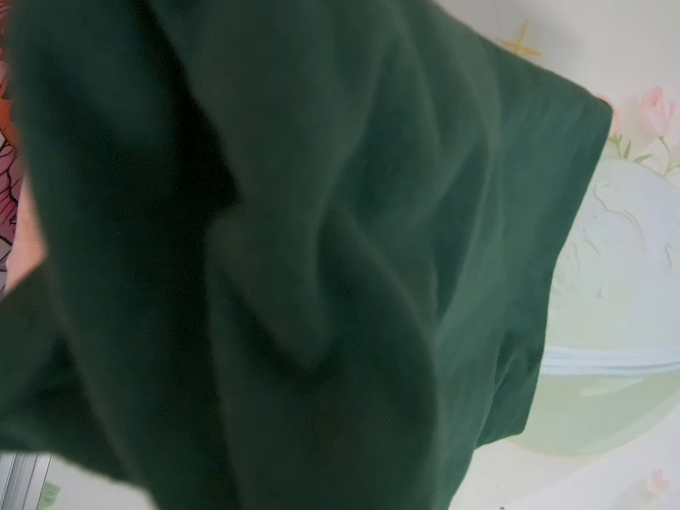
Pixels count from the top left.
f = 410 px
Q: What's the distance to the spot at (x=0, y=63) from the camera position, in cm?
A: Approximately 19.9 centimeters.
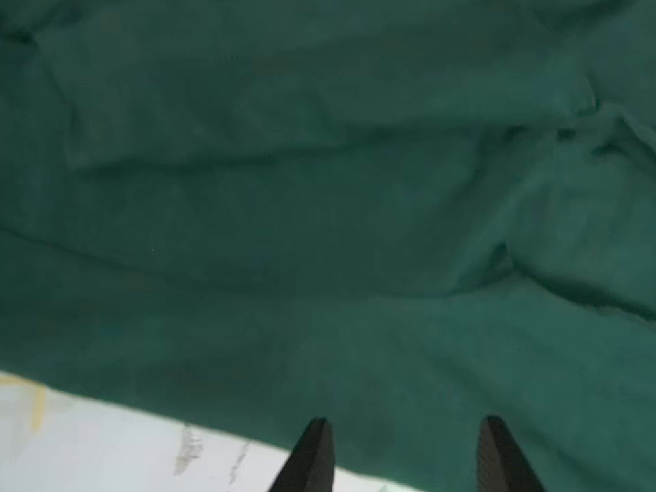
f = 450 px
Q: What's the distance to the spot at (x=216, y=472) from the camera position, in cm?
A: Approximately 19.5 centimeters.
